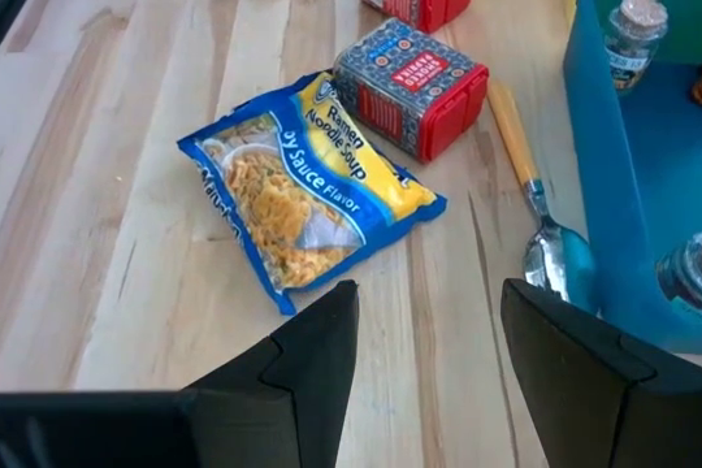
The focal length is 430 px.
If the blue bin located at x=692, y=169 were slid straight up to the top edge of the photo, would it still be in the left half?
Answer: no
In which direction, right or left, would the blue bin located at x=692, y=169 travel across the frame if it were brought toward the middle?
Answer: left
